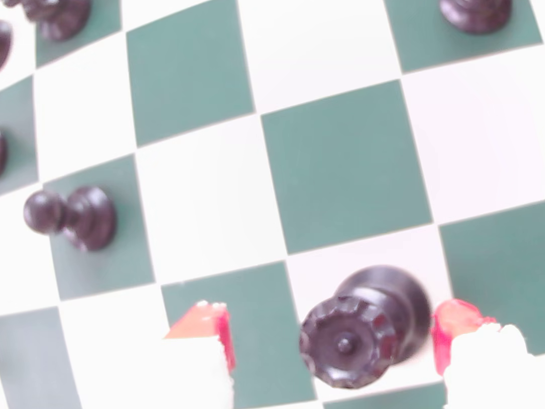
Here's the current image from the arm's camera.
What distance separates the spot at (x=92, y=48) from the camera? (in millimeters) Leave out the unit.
178
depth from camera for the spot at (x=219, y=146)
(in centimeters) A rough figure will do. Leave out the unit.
16
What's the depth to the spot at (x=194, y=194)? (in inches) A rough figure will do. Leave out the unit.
6
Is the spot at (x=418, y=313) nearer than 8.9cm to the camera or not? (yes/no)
no
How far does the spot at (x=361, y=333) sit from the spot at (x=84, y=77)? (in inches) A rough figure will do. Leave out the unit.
5
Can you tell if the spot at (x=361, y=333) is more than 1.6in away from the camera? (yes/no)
yes
